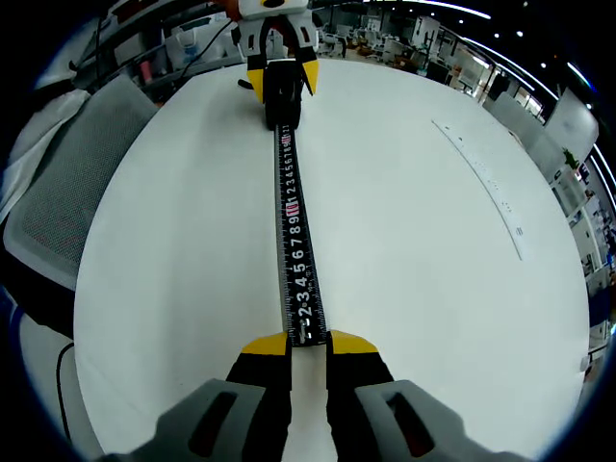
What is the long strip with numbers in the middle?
A tape measure's blade
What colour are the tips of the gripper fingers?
The gripper fingertips are yellow.
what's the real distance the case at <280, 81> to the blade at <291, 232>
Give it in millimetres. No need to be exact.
182mm or so.
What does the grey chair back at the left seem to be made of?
Mesh fabric
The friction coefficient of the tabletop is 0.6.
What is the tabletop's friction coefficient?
0.6
